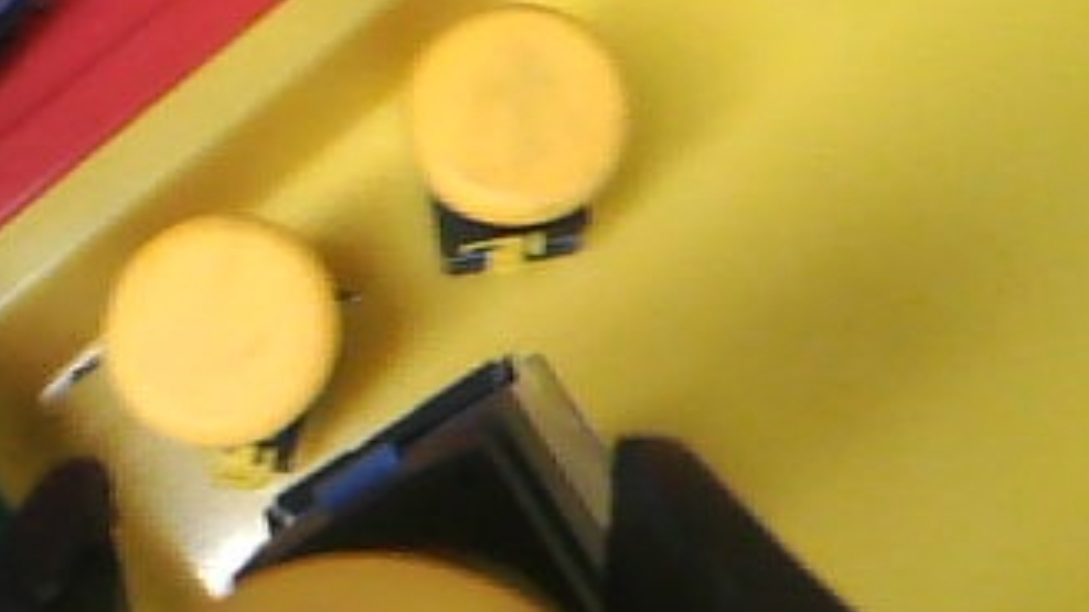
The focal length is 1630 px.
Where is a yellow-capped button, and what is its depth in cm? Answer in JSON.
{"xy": [223, 306], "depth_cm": 26.4}
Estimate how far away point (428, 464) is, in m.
0.14
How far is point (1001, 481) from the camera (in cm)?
32.1
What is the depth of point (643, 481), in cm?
10.6
